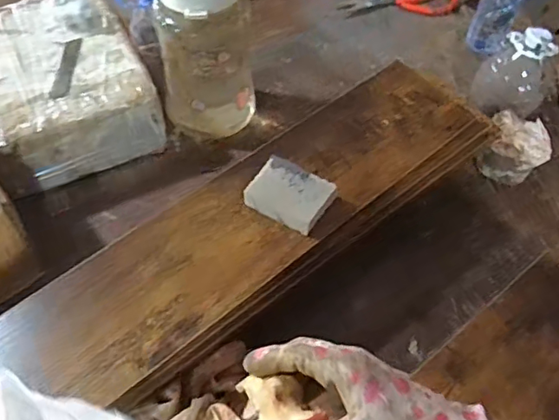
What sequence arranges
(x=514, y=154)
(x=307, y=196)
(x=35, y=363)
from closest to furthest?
(x=35, y=363)
(x=307, y=196)
(x=514, y=154)

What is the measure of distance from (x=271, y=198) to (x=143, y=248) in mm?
123

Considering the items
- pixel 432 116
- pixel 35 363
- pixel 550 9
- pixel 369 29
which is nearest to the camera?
pixel 35 363

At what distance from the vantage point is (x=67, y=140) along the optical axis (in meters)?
0.587

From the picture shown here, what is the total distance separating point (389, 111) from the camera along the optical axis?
0.564m

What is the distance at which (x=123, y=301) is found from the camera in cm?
44.9

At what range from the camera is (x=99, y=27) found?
2.142 feet

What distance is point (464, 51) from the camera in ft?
2.665

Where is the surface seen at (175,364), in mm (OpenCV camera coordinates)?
(-84, 126, 438)

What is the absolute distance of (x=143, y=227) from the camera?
484 mm

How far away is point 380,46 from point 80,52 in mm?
445

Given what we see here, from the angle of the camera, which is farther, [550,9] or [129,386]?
[550,9]

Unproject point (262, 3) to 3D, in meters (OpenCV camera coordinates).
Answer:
(-0.027, -0.325, 0.827)

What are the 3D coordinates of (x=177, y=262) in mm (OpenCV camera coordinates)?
(-89, 46, 469)

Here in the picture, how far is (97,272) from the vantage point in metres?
0.458

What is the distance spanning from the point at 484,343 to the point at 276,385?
20.4 cm

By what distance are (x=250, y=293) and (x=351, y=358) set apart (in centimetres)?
11.8

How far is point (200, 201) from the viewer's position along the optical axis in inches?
20.00

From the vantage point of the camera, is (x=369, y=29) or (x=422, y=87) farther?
(x=369, y=29)

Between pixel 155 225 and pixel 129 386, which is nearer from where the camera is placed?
pixel 129 386

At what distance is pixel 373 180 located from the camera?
0.525 metres

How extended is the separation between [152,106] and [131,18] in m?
0.226

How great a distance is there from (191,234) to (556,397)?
0.349 m
